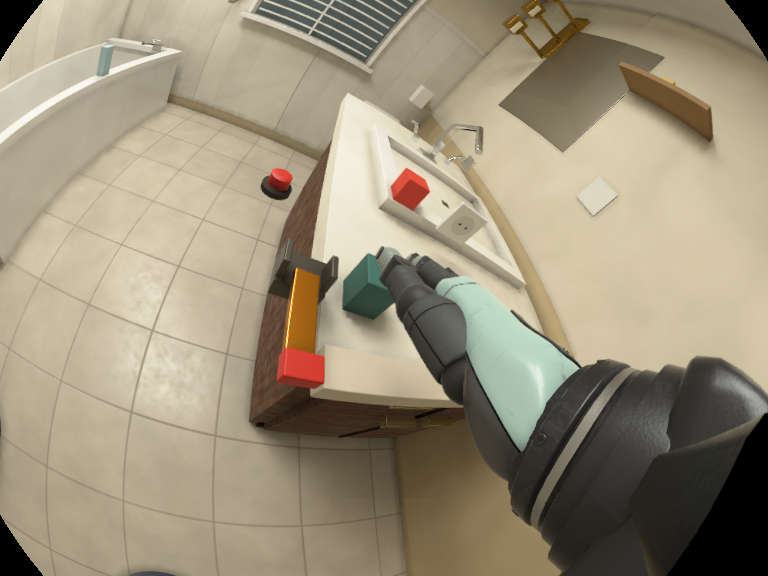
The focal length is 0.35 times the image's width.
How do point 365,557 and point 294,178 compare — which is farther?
point 294,178

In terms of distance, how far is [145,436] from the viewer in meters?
0.584

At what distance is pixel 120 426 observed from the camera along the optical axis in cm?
53.3

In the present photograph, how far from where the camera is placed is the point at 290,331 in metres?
0.215

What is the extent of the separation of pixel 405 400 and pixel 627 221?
90.0 cm

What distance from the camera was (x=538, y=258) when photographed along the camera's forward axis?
0.893 meters

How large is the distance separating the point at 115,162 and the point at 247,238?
3.711 ft

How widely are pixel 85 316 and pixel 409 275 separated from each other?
4.336 feet

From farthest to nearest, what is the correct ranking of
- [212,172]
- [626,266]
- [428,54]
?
[428,54]
[212,172]
[626,266]

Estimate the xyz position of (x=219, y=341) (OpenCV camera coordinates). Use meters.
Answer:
(-0.703, 0.229, 0.986)

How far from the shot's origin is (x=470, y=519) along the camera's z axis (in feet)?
2.326

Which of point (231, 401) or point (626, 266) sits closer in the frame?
point (626, 266)

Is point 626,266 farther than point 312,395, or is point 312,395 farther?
point 626,266

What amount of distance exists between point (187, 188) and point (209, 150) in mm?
498

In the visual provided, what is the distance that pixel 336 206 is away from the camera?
1.521 ft

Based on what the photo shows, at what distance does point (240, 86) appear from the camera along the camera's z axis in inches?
62.29

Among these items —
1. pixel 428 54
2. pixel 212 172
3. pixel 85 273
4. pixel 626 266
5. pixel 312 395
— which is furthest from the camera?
pixel 428 54

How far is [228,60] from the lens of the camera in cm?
136.4

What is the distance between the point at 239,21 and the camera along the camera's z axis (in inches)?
43.82

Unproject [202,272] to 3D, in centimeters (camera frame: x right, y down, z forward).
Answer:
(-87.2, -7.5, 108.8)

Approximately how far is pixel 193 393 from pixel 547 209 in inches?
61.61

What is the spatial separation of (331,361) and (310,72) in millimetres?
2316

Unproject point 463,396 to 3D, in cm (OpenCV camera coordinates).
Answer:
(2.7, 3.7, 8.5)
